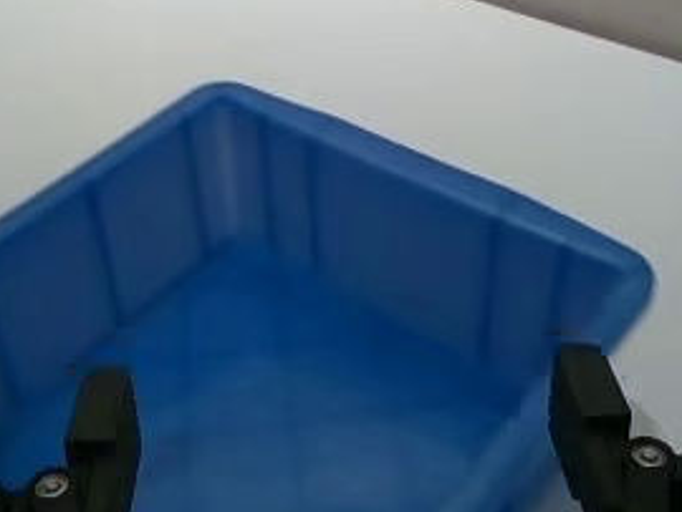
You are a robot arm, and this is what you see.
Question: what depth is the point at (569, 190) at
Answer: 0.435 m

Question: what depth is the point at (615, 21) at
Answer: 0.521 m

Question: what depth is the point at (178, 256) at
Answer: 0.383 m

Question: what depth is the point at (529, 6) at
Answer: 0.544 m

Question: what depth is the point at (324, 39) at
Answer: 0.526 m

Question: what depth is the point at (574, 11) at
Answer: 0.530 m

